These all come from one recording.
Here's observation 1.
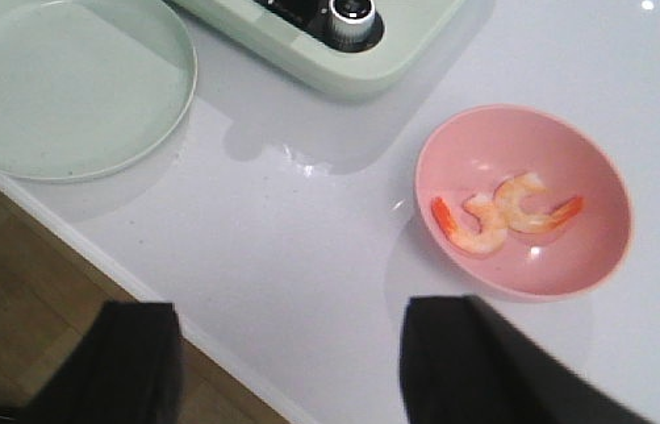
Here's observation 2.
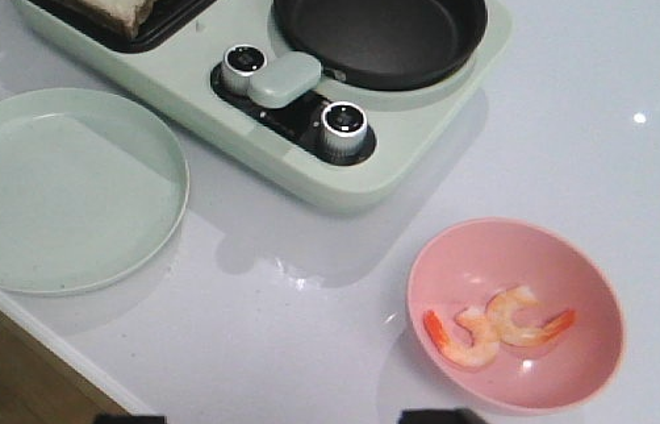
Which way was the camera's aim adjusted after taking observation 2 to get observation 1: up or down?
Down.

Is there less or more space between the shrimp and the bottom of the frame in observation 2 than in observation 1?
Less.

